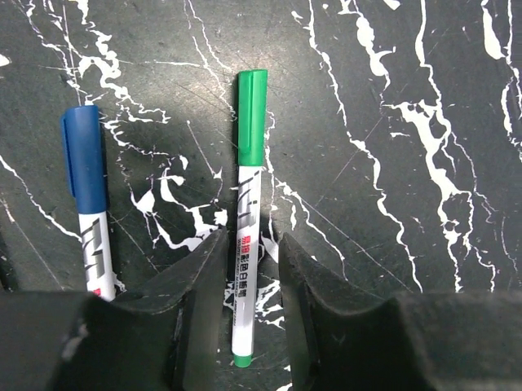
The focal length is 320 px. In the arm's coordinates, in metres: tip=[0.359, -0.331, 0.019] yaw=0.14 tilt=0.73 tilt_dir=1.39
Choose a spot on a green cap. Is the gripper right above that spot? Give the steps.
Green cap: pixel (253, 81)
Where the gripper would land: (251, 238)
Error right in the picture ≈ -0.001 m
Error up in the picture ≈ 0.069 m
Picture right, in the arm's axes = (cos(yaw), sin(yaw)) = (cos(0.14), sin(0.14)) = (0.990, 0.140)
Picture up, in the arm's axes = (-sin(yaw), cos(yaw)) = (-0.140, 0.990)
Move = error right × picture right + error up × picture up = -0.001 × (0.990, 0.140) + 0.069 × (-0.140, 0.990) = (-0.011, 0.068) m
New position = tip + move = (0.359, -0.331) + (-0.011, 0.068) = (0.348, -0.263) m
Length of the move = √((-0.011)² + 0.068²) = 0.069 m
Lined up (within 0.02 m)? 0.069 ≥ 0.02, so no
